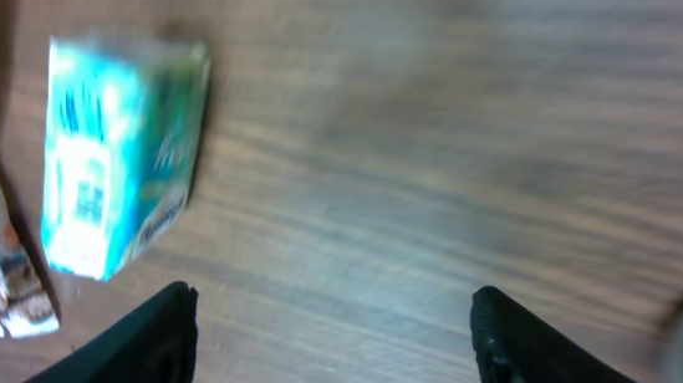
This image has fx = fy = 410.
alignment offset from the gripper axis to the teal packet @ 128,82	6.0 cm left, 4.4 cm up
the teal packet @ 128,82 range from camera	11.1 cm
